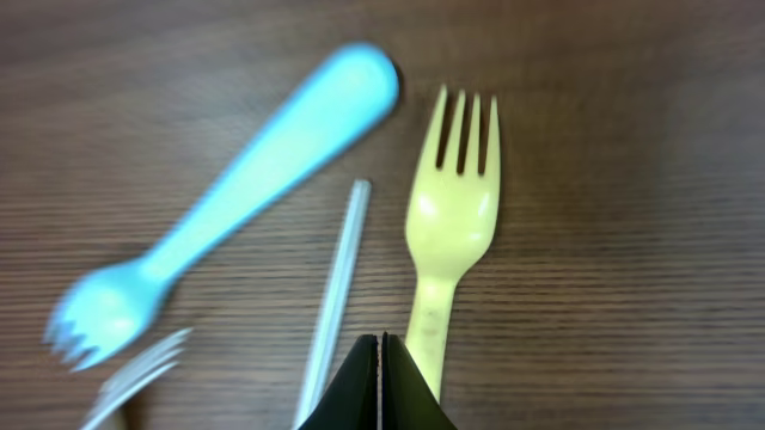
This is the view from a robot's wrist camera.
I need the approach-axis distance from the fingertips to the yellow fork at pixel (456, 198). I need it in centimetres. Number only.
3.3

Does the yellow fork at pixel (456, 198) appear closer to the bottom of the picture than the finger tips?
no

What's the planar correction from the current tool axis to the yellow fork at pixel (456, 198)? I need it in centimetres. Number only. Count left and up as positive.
[-2.2, 2.7]

